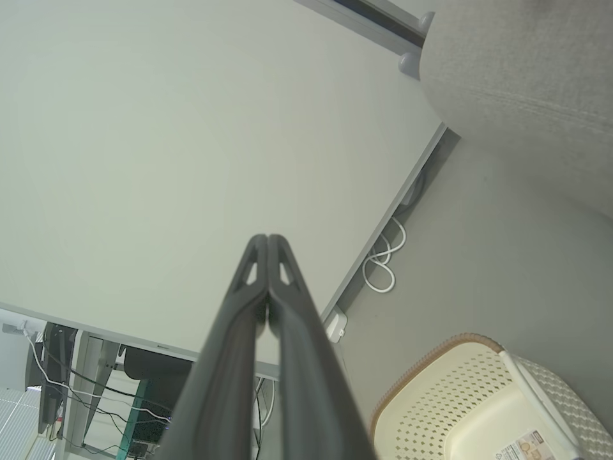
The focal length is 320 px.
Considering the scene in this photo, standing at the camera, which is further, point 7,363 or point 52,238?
point 7,363

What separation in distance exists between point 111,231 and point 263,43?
22.22 inches

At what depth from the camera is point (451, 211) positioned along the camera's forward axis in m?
0.755

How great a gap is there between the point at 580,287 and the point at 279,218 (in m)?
0.572

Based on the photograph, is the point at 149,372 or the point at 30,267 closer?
the point at 30,267

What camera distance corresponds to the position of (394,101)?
71.0 cm

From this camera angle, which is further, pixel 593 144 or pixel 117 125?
pixel 117 125

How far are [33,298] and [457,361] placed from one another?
102.6 centimetres

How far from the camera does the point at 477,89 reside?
0.297 m

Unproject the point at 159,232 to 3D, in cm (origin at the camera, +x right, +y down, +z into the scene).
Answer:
(-37.1, 0.6, 75.5)

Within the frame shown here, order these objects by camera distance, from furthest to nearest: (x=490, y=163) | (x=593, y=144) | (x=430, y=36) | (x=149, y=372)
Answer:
1. (x=149, y=372)
2. (x=490, y=163)
3. (x=430, y=36)
4. (x=593, y=144)

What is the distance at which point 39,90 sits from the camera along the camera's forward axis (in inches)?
21.98

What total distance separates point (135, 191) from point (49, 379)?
90.1 cm

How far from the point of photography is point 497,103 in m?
0.276

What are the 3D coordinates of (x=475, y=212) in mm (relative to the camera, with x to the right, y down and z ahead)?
(351, -37, 693)

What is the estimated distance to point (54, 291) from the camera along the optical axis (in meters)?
0.780

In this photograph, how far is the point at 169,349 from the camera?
942mm

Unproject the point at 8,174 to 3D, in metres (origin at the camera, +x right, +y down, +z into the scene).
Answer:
(-0.673, -0.127, 0.618)

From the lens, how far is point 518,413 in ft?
1.587

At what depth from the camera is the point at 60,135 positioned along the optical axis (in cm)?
60.5

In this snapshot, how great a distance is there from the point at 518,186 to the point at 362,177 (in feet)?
1.017

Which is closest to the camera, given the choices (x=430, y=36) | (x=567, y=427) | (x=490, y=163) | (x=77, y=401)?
(x=567, y=427)

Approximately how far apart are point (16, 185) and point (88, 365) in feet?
2.503
